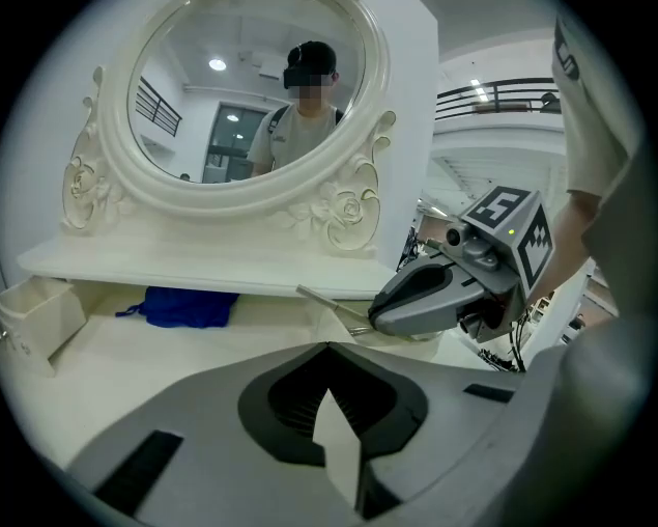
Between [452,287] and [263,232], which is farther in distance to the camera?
[263,232]

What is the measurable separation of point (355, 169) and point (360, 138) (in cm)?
5.9

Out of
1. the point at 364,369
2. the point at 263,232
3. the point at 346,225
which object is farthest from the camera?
the point at 346,225

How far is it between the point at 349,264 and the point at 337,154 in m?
0.202

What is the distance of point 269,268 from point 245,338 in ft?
0.337

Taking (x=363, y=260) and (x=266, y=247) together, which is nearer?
(x=266, y=247)

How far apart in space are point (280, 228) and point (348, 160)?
170 mm

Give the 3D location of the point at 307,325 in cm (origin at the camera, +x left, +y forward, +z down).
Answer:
(3.5, 24.4, 10.1)

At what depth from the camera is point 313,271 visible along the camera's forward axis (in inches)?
8.88

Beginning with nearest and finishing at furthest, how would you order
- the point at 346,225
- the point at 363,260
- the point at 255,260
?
1. the point at 255,260
2. the point at 346,225
3. the point at 363,260

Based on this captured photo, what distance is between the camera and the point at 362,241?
1.064ft

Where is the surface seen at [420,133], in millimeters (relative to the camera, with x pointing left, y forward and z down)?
(-250, 317, -358)

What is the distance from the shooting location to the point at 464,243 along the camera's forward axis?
124 mm

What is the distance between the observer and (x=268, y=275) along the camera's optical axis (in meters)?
0.178

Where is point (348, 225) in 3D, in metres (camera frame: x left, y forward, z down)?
(-0.037, 0.286, -0.071)

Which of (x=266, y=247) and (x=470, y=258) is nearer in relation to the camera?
(x=470, y=258)

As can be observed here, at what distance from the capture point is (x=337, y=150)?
225 millimetres

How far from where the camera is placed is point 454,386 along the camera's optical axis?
4.0 centimetres

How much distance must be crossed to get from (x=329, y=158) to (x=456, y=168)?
4.300m

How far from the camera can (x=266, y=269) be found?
0.193 meters

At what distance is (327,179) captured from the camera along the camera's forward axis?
0.251 meters

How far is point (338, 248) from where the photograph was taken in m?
0.307

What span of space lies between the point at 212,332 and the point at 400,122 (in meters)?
0.550
